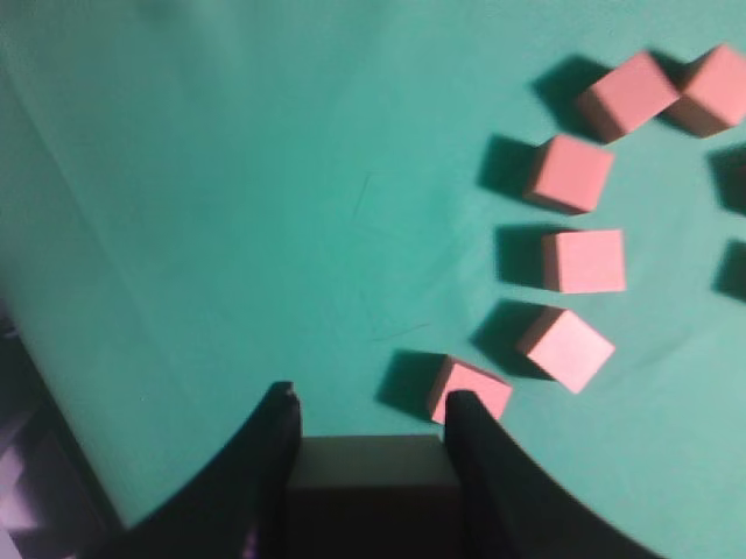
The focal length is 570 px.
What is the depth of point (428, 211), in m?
0.31
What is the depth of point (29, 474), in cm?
30.0
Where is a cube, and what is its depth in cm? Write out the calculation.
Pixel: (561, 342)
Opposite edges: (535, 322), (596, 372)
Size in the image = sqrt((596 - 535)^2 + (372 - 322)^2) = 79 px
Real size: about 3.7 cm
Distance = focal length * real size / size in the image = 570 * 3.7 / 79 = 26.7 cm
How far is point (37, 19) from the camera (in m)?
0.31
